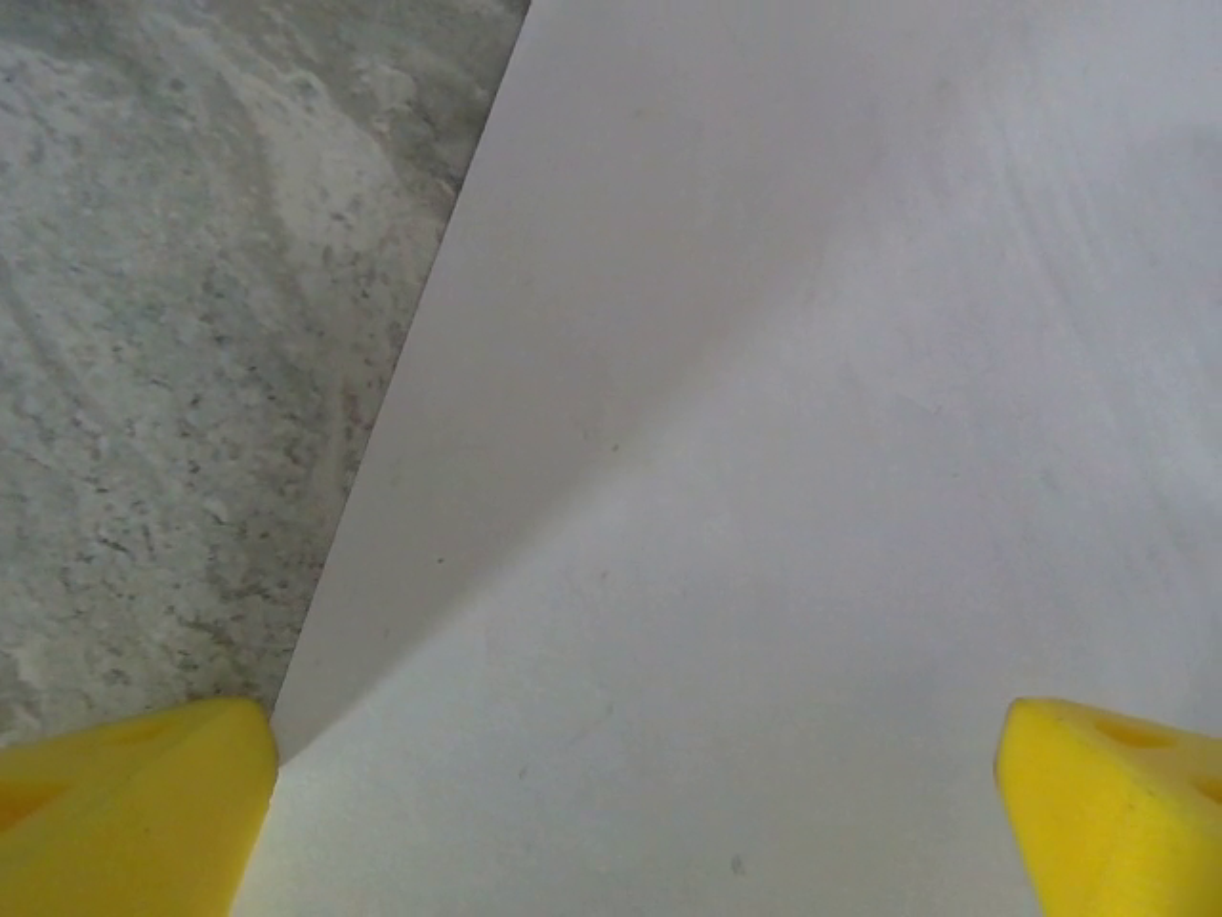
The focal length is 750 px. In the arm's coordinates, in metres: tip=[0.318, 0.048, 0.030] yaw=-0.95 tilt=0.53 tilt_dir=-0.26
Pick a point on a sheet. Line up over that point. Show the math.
Sheet: pixel (802, 478)
Spot straight below the gripper: (576, 682)
Gap right in the image ≈ 0.039 m
Gap up in the image ≈ 0.029 m
Image right, in the arm's axes = (cos(yaw), sin(yaw)) = (cos(-0.95), sin(-0.95)) = (0.582, -0.813)
Image up, in the arm's axes = (-sin(yaw), cos(yaw)) = (0.813, 0.582)
Move = gap right × image right + gap up × image up = 0.039 × (0.582, -0.813) + 0.029 × (0.813, 0.582) = (0.046, -0.015) m
Target = tip + move = (0.318, 0.048) + (0.046, -0.015) = (0.364, 0.033) m
Length of the move = √(0.046² + (-0.015)²) = 0.048 m
Lined up before moving (within 0.02 m)? 0.048 ≥ 0.02, so no
